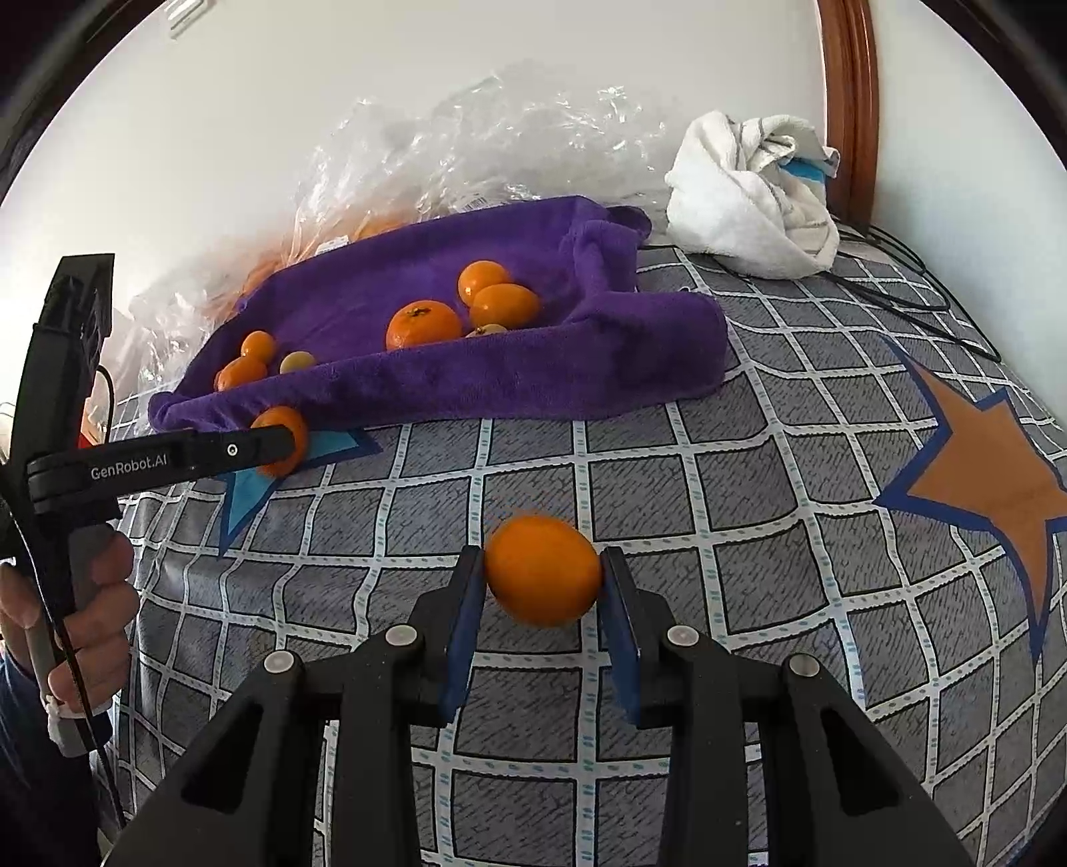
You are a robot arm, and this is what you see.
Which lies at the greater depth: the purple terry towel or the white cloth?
The white cloth

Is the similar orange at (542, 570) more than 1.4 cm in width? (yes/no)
Yes

